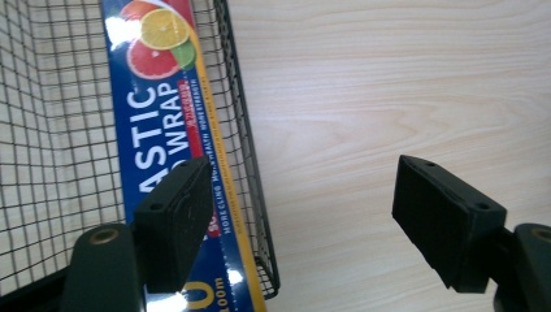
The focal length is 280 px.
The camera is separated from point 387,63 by 285 millimetres.
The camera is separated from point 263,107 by 257 millimetres.
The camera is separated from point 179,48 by 159 millimetres.
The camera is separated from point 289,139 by 259 millimetres.
